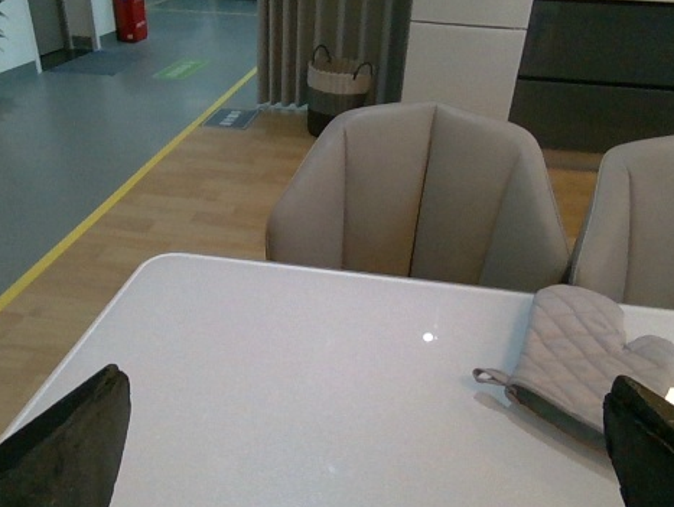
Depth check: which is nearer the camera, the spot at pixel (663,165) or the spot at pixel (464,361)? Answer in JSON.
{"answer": "spot at pixel (464,361)"}
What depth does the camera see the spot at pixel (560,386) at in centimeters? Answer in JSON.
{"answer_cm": 55.5}
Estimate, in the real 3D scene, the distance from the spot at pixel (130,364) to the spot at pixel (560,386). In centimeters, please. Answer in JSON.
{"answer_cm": 44.3}
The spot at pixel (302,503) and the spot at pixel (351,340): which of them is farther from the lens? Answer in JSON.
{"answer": "spot at pixel (351,340)"}
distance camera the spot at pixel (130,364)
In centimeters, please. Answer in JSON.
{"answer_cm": 61.6}
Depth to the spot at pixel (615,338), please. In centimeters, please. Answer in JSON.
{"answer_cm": 64.4}
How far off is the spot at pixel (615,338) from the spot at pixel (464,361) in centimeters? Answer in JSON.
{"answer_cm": 16.8}
